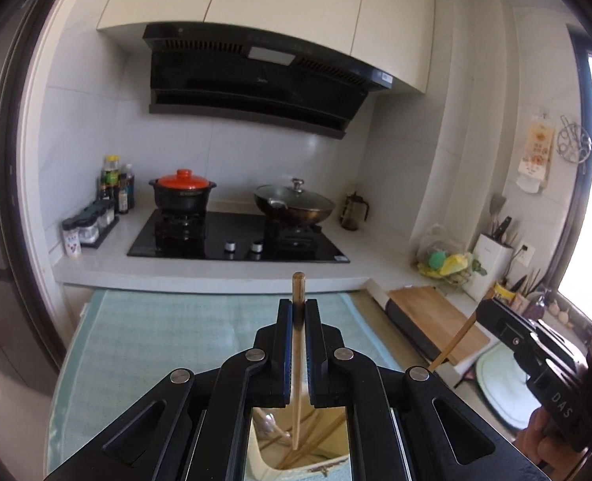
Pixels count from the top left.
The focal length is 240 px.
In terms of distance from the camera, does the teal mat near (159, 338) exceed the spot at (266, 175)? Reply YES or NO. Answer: NO
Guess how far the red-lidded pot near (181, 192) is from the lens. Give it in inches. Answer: It's 28 inches away.
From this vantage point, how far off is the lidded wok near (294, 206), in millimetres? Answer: Depth: 783 millimetres.
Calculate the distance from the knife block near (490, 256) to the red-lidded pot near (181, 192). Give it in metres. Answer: About 1.11 metres apart.
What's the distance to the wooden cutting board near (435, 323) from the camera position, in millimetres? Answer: Depth: 558 millimetres.
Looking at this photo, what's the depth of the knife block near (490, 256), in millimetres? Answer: Roughly 700 millimetres.
